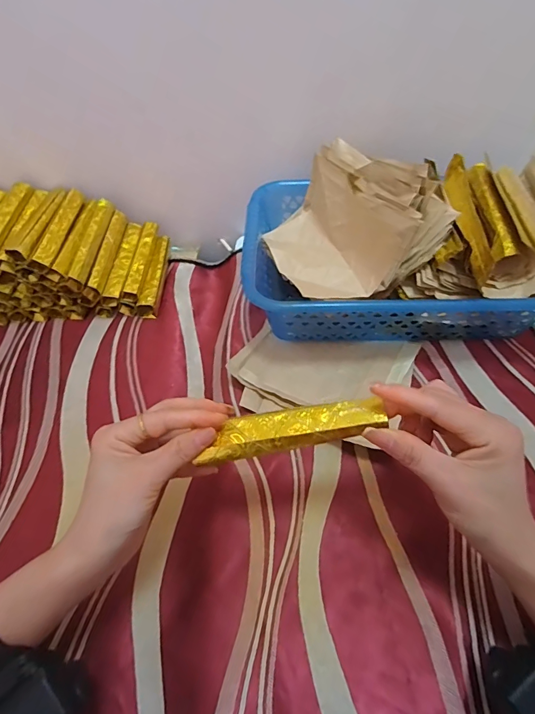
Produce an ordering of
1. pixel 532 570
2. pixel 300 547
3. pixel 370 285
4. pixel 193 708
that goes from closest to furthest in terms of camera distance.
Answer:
pixel 532 570 < pixel 193 708 < pixel 300 547 < pixel 370 285

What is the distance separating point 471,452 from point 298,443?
0.103 meters

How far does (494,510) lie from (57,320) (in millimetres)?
509

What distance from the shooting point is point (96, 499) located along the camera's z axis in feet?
0.819

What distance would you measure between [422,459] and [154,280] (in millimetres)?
400

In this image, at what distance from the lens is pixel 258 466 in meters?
0.371

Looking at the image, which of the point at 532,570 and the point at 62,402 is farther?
the point at 62,402

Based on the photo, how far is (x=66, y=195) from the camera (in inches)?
20.31

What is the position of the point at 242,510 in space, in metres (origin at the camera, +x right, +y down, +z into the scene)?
(-0.021, 0.130, 0.345)

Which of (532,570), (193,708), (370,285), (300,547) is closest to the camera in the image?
(532,570)

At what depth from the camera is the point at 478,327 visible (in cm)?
42.2

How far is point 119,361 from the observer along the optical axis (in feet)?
1.548

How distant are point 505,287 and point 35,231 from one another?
52.1 cm

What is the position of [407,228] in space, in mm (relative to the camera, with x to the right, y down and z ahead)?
(128, -117, 371)

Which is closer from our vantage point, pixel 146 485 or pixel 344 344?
pixel 146 485

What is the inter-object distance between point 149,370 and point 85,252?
0.163 m

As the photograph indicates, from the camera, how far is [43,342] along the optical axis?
1.630 feet

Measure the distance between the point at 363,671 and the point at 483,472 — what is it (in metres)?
0.173

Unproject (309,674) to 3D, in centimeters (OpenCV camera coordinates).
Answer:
(2.8, 21.4, 27.4)

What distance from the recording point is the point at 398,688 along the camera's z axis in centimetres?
27.4

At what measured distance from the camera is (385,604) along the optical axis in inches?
11.92

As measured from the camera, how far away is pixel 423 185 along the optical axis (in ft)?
1.287

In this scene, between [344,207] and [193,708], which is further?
[344,207]
